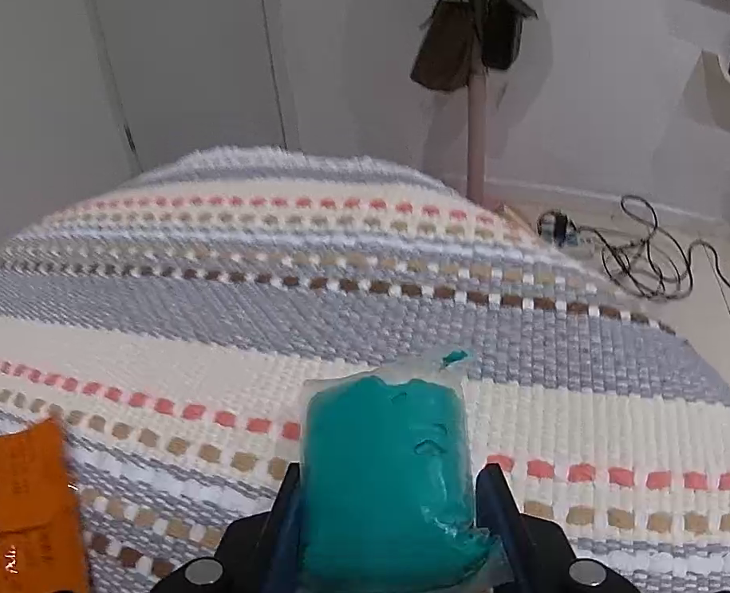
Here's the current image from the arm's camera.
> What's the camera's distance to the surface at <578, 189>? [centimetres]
around 156.7 centimetres
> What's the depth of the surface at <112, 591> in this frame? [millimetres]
around 117 millimetres
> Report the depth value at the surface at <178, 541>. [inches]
around 5.1 inches
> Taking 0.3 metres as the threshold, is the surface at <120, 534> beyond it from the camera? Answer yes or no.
no
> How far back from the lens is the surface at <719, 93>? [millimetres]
around 1156 millimetres
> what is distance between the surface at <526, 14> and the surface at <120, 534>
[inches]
around 52.5 inches
